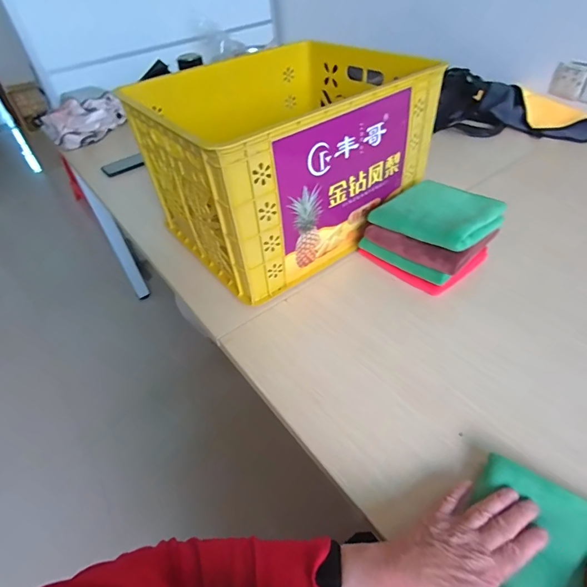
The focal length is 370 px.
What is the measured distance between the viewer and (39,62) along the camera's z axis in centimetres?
147.1

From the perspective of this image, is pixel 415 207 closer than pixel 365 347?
No

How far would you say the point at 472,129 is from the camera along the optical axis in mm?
1175

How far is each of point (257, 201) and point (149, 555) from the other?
0.422m

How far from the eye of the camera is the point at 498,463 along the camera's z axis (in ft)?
1.341

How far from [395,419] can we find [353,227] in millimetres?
361

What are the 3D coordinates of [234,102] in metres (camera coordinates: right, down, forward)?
(-0.138, -0.446, 0.874)

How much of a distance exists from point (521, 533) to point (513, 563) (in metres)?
0.030

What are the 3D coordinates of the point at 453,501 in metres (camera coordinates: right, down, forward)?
(0.164, 0.213, 0.382)

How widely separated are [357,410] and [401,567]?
0.683ft

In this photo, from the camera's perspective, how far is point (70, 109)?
1373 millimetres

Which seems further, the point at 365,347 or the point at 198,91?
the point at 198,91

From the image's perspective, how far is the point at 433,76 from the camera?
64.6 centimetres

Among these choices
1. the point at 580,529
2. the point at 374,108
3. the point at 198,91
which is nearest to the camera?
the point at 580,529

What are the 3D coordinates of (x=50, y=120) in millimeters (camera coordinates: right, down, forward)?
(-843, -601, 1299)

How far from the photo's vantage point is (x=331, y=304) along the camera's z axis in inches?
25.69

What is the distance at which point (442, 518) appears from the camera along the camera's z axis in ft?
1.205

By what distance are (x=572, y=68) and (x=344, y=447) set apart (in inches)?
52.10

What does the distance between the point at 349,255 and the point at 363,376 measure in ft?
0.872

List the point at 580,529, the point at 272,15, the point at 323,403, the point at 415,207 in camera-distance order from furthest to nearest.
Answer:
the point at 272,15, the point at 415,207, the point at 323,403, the point at 580,529

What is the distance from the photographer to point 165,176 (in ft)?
2.209

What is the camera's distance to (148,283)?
6.573ft

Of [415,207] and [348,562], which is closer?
[348,562]
